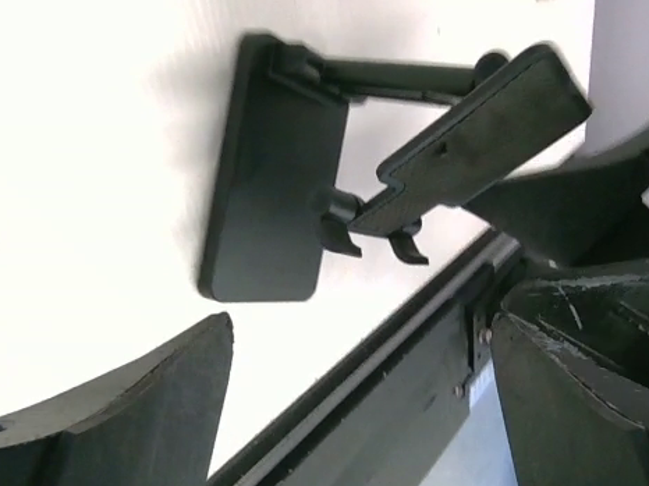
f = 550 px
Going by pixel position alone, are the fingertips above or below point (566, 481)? above
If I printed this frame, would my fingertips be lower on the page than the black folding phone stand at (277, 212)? yes
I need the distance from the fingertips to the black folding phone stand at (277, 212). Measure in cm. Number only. 11.1
